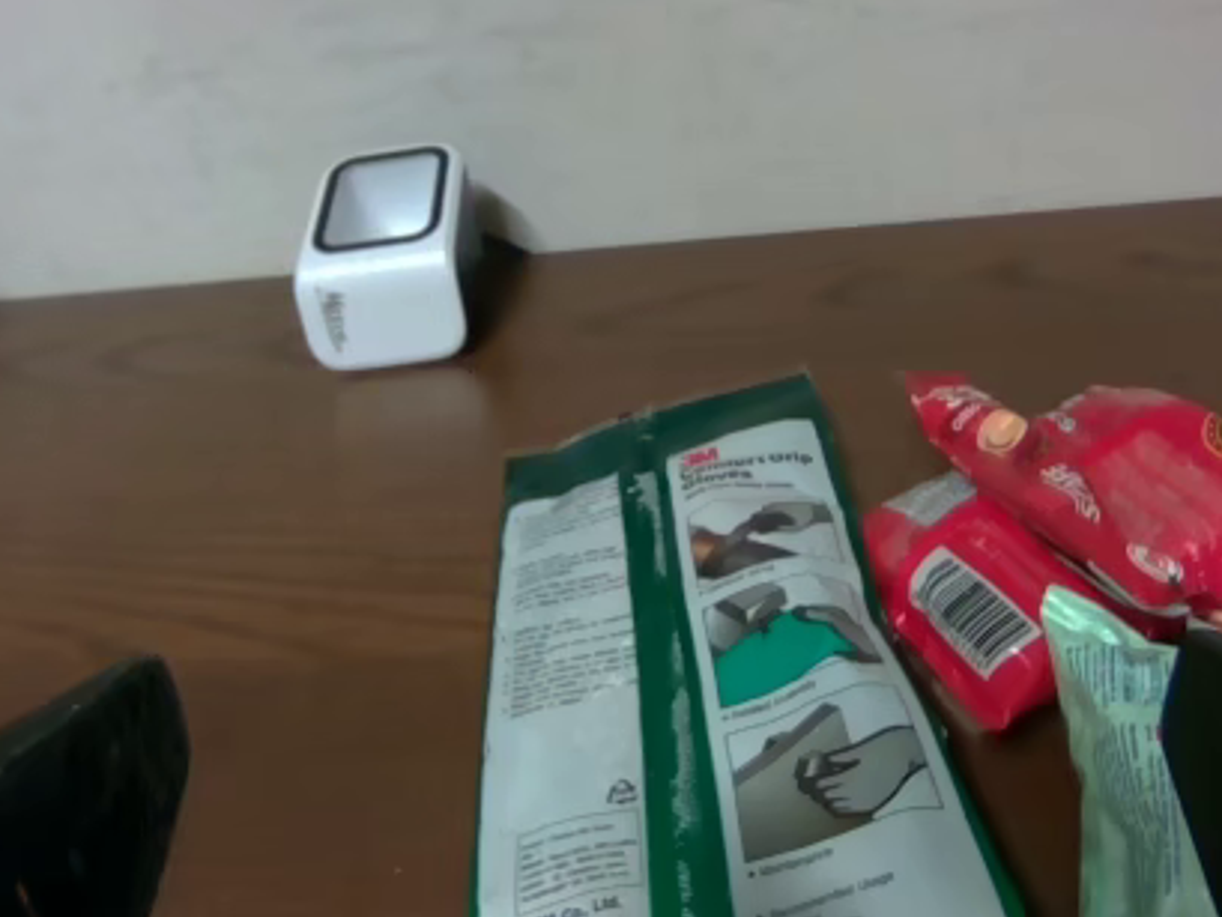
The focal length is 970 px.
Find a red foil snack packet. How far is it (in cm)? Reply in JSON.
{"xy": [969, 572], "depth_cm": 29.0}
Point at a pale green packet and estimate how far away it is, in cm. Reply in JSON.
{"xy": [1139, 873], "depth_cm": 20.9}
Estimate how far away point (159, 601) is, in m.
0.389
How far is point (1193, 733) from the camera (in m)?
0.086
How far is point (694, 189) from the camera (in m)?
0.611
